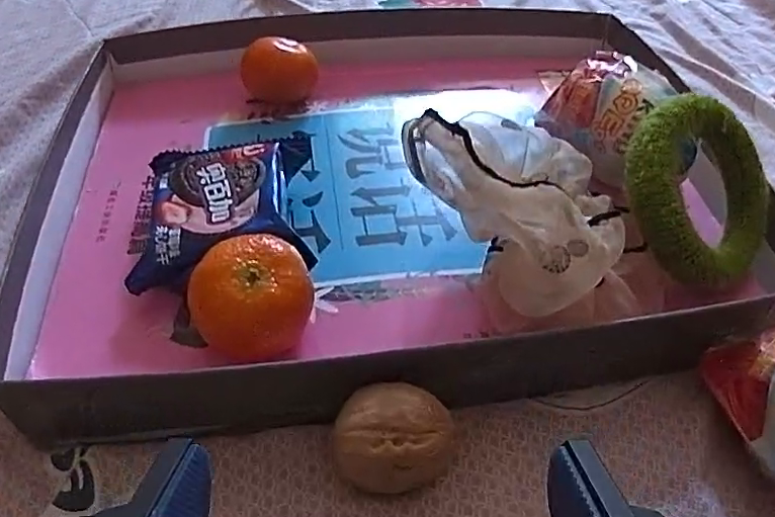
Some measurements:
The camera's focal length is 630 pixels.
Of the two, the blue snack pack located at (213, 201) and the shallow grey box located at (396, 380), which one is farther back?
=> the blue snack pack
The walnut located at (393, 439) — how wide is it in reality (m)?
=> approx. 0.03 m
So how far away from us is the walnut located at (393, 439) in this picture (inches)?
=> approx. 6 in
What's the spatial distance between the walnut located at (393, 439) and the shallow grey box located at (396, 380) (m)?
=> approx. 0.02 m
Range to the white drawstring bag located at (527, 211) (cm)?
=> approx. 17 cm
